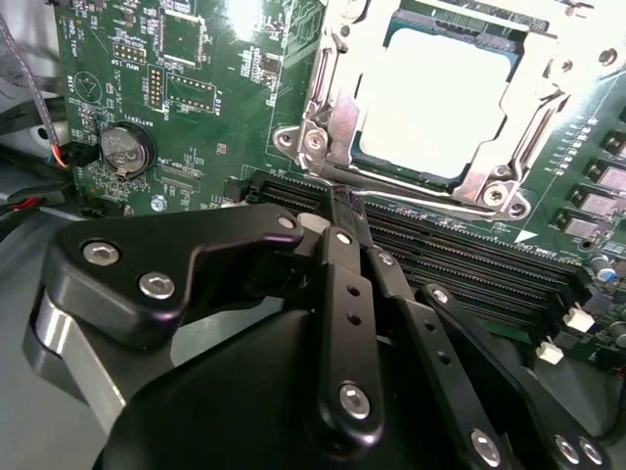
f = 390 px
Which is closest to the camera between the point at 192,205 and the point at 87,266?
Going with the point at 87,266.
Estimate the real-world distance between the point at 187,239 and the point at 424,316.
Approximately 6.2 centimeters.
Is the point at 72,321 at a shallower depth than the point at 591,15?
yes
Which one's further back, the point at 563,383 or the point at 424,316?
The point at 563,383 lies farther out.
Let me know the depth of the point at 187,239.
Roughly 8.9 centimeters.
